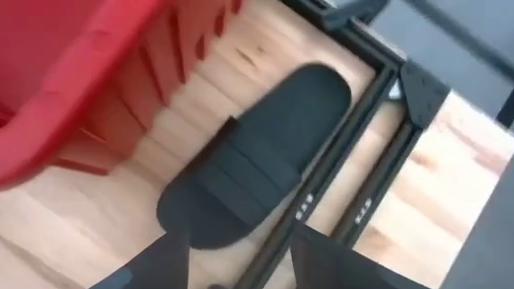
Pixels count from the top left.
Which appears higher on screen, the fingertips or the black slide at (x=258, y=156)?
the black slide at (x=258, y=156)
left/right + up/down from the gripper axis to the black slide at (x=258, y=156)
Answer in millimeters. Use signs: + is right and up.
(28, -24)
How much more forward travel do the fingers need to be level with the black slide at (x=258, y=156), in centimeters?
17.5
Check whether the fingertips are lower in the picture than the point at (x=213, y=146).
yes
